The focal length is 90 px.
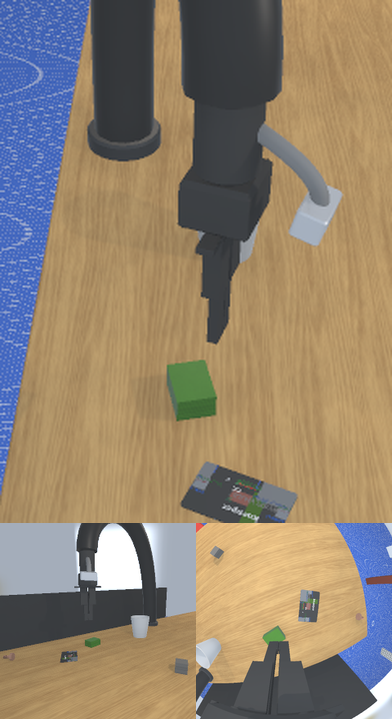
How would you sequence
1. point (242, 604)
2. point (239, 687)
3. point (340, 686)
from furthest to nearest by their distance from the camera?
point (239, 687) → point (340, 686) → point (242, 604)

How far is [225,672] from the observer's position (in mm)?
268

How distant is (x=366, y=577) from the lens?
1.082 meters

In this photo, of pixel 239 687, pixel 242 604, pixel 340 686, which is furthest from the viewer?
pixel 239 687

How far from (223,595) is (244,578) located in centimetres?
8.0

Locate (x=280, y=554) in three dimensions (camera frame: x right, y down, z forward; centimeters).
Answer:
(-3.4, -17.7, 20.2)

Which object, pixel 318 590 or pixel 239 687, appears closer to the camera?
pixel 318 590

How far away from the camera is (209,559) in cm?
16.3

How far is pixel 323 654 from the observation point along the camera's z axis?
29.3cm

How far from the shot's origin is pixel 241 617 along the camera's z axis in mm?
229

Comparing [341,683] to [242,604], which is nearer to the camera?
[242,604]

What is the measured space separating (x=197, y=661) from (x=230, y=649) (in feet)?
0.431

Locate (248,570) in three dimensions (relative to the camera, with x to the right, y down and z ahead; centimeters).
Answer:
(-12.0, -13.5, 20.1)

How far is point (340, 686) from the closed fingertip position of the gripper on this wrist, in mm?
584

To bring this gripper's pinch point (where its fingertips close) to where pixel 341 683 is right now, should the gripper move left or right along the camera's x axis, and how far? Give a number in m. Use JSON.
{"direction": "right", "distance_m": 0.341}

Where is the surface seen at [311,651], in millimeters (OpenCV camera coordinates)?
(57, 99, 283)

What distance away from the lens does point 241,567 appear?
0.195 m

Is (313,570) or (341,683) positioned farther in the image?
(341,683)

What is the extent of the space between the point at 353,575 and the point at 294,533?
9.11 inches

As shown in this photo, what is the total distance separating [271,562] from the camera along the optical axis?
205 mm

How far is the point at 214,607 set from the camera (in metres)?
0.209

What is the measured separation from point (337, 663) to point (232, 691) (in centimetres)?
102.8

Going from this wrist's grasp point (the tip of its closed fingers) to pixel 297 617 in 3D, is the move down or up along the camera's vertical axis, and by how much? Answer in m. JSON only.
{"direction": "up", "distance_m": 0.046}

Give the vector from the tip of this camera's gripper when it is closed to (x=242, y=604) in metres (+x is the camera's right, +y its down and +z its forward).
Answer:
(-0.116, -0.081, 0.076)

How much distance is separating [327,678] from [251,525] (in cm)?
89.3

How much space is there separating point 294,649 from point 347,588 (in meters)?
0.256

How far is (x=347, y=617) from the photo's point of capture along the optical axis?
10.69 inches
